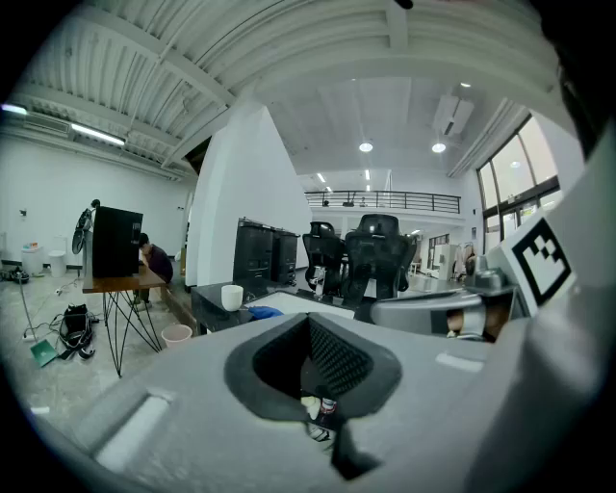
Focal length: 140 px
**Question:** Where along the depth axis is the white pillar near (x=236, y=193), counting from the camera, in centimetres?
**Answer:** 115

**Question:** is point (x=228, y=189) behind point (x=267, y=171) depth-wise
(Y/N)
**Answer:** N

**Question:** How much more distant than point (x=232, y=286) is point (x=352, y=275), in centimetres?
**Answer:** 70

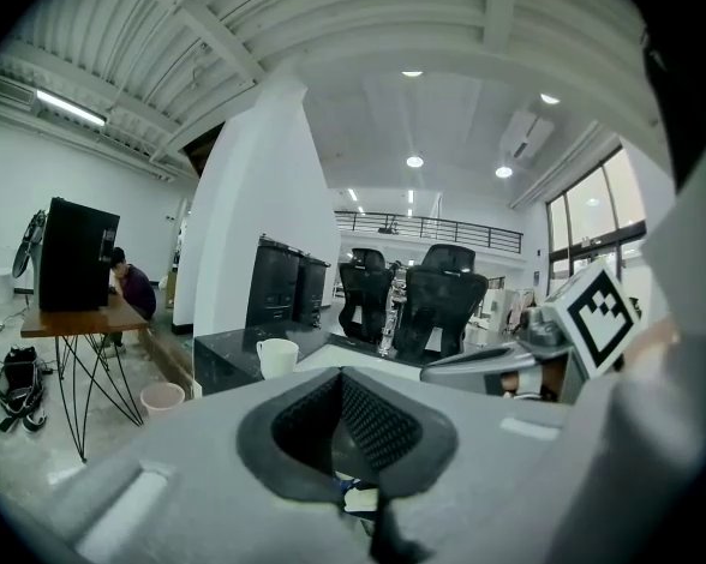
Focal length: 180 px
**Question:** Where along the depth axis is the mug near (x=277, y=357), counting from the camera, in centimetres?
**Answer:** 33

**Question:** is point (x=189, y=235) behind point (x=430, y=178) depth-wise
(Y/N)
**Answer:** N

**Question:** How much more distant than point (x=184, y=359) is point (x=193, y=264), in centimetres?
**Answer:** 32

